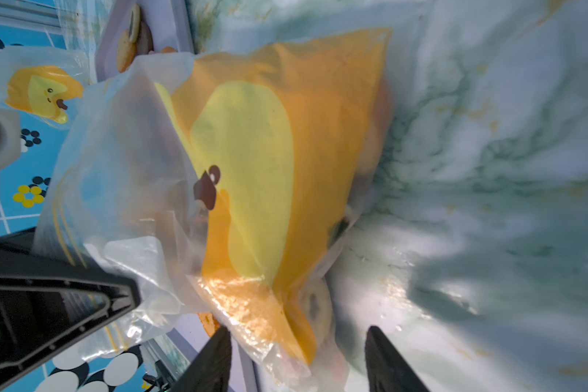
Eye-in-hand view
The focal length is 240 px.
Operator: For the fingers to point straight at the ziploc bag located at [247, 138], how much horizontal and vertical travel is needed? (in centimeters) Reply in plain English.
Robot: The offset is 1.6 centimetres left and 6.7 centimetres up.
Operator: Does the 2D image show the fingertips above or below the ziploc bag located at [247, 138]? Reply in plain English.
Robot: The fingertips appear below the ziploc bag located at [247, 138] in the 2D image.
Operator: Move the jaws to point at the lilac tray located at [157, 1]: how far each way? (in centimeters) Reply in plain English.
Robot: 11.0 centimetres left and 13.4 centimetres up should do it.
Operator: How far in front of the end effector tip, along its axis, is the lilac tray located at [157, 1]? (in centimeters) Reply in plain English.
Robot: About 17.8 centimetres, forward only.
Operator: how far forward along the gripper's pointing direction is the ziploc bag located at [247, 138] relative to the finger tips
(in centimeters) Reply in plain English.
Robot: 2.4 centimetres or so.
